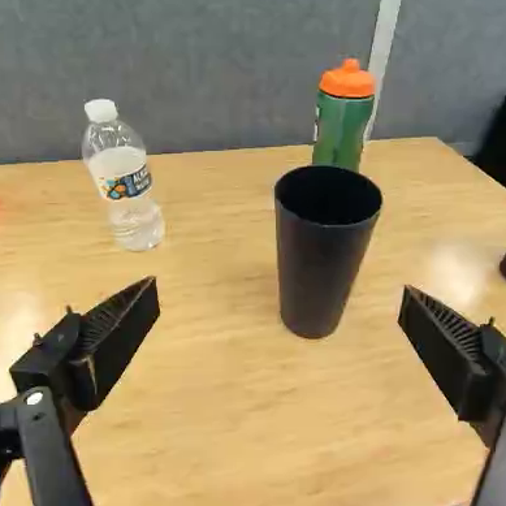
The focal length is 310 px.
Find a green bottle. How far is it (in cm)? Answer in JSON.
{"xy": [346, 89], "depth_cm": 37.4}
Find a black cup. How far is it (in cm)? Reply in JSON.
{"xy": [328, 206], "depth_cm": 30.4}
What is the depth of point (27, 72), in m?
0.521
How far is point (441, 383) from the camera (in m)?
0.138
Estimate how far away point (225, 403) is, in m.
0.279
